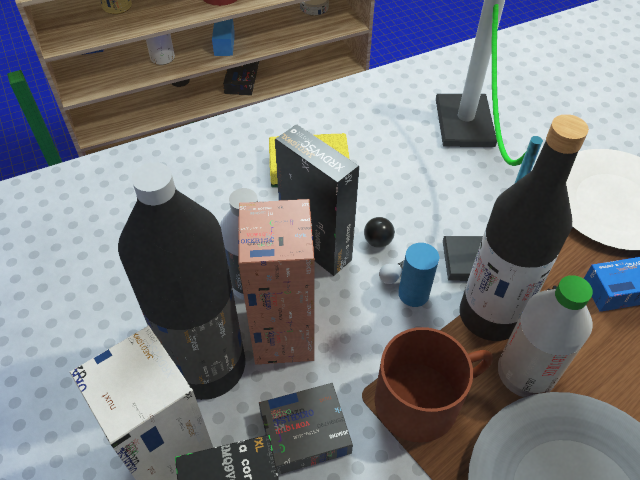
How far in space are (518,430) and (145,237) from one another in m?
0.434

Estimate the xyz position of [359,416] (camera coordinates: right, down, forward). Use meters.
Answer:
(0.043, 0.192, 0.693)

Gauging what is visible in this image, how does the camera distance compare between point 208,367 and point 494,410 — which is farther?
point 494,410

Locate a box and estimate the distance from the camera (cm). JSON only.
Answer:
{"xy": [306, 428], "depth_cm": 65.6}

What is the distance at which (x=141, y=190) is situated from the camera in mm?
474

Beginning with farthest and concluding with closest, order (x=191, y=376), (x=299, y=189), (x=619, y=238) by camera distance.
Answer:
1. (x=619, y=238)
2. (x=299, y=189)
3. (x=191, y=376)

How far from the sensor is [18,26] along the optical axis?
258.9 centimetres

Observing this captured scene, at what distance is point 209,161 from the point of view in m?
0.925

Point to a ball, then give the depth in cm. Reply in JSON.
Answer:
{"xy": [379, 232], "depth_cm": 80.2}

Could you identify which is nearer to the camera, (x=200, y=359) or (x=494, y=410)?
(x=200, y=359)

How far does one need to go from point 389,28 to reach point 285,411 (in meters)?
2.215

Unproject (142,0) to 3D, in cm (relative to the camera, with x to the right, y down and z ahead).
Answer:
(-45.9, -62.0, 165.2)

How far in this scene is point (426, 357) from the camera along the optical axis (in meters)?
0.708

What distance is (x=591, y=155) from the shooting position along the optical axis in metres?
0.916

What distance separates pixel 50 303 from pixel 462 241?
518 millimetres

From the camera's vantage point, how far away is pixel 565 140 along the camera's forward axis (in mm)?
526

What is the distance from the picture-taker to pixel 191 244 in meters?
0.515

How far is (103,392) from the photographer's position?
19.12 inches

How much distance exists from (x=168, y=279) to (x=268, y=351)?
0.719 feet
